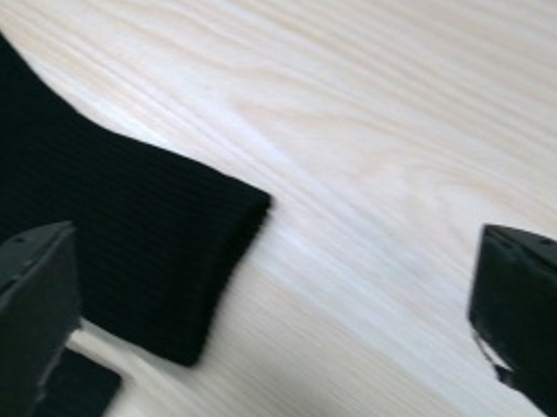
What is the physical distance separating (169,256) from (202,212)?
0.02 m

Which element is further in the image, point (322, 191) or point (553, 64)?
point (553, 64)

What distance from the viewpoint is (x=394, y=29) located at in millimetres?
229

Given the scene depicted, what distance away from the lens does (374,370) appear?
16.1 cm

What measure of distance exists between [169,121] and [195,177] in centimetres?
3.4

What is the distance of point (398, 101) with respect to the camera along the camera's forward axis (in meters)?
0.21

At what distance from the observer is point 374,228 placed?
184 millimetres

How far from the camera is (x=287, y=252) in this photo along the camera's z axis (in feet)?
0.58

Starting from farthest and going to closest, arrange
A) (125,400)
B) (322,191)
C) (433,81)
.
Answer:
(433,81) > (322,191) > (125,400)

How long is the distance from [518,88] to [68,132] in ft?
0.64

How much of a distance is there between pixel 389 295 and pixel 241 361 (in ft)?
0.19

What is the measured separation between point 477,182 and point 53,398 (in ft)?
0.57

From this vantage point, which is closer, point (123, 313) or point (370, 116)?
point (123, 313)

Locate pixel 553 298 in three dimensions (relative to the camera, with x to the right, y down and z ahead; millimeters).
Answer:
(43, 14, 78)

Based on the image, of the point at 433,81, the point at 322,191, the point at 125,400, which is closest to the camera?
the point at 125,400

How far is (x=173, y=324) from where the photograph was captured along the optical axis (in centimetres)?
16.0

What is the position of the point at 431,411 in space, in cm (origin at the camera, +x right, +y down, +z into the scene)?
(4.9, 6.6, 15.7)

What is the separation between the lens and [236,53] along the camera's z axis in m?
0.22

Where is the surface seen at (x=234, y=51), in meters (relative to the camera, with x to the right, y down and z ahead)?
(-0.021, -0.072, 0.219)

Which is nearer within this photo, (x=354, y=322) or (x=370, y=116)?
(x=354, y=322)

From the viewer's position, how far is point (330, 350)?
16.3cm

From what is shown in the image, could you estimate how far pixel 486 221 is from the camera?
0.19 metres

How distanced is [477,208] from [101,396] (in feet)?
0.50
